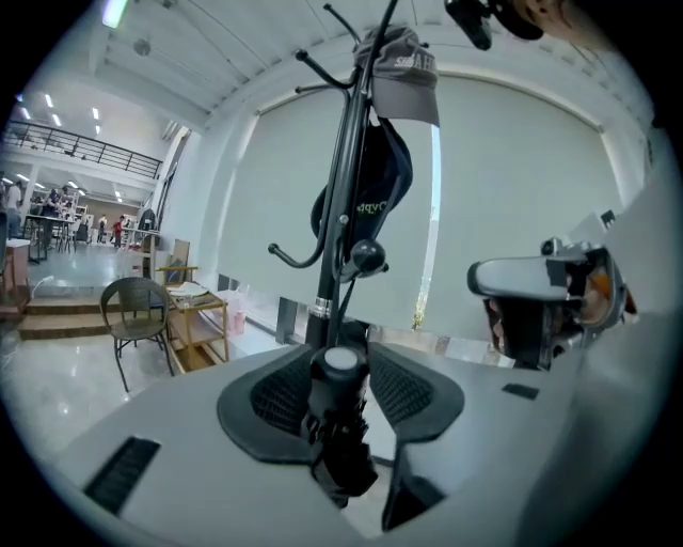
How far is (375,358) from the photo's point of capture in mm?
100

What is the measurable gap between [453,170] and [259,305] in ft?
5.206

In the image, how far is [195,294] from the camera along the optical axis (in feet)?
2.741

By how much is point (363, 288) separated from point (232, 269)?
1.130 m

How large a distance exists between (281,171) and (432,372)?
4.518 ft

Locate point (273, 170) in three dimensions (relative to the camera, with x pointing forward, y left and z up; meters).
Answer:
(1.100, 0.526, 0.794)

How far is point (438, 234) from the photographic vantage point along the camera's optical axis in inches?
27.63

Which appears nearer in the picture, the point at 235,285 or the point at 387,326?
the point at 387,326

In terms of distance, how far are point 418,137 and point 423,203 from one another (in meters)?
0.448

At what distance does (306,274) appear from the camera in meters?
0.948

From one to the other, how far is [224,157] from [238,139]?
10.51 inches

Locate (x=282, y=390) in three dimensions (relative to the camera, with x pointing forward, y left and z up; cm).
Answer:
(7.7, 3.3, -6.9)

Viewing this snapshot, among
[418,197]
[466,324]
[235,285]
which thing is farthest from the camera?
[235,285]

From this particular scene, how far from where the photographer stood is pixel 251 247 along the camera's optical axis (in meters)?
1.144

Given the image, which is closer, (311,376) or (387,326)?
(311,376)

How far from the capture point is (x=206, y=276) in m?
1.265

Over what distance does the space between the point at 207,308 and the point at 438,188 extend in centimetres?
141.9

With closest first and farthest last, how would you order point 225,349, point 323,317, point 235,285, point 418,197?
point 323,317 → point 418,197 → point 225,349 → point 235,285

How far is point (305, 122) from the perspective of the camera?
101.6 cm

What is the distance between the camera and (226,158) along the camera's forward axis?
1.179 m

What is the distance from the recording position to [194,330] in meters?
0.821

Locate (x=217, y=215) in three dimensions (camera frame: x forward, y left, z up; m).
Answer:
(1.251, 1.154, 0.521)

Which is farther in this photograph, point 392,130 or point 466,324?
point 466,324
